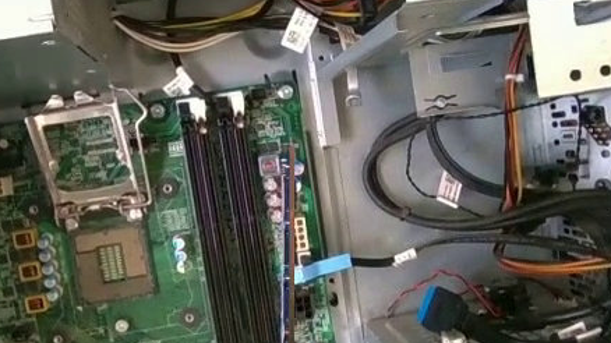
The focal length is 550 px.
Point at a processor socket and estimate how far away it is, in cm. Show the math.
Pixel: (103, 260)
Edge pixels: (77, 270), (147, 258)
Size in the image = sqrt((147 - 77)^2 + (270 - 258)^2) = 71 px
True size ≈ 3.9 cm
Distance = focal length * true size / size in the image = 550 * 3.9 / 71 = 30.2 cm
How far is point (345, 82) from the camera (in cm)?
32.2
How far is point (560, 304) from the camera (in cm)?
32.7
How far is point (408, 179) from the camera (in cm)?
32.9
